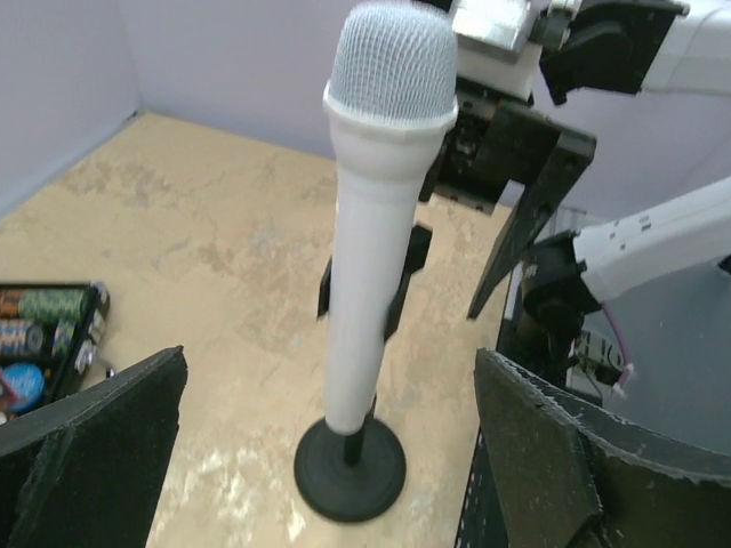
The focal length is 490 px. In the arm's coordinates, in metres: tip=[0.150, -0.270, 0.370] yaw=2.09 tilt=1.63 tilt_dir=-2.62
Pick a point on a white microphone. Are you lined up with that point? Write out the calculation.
White microphone: pixel (390, 90)
Spot straight below the gripper: below the image
Gap right in the image ≈ 0.017 m
Gap up in the image ≈ 0.073 m
Image right, in the arm's axes = (cos(yaw), sin(yaw)) = (cos(2.09), sin(2.09)) = (-0.496, 0.868)
Image up, in the arm's axes = (-sin(yaw), cos(yaw)) = (-0.868, -0.496)
Move = gap right × image right + gap up × image up = 0.017 × (-0.496, 0.868) + 0.073 × (-0.868, -0.496) = (-0.072, -0.021) m
New position = tip + move = (0.150, -0.270) + (-0.072, -0.021) = (0.078, -0.291) m
Distance to move = √((-0.072)² + (-0.021)²) = 0.075 m
Lined up (within 0.02 m)? 0.075 ≥ 0.02, so no
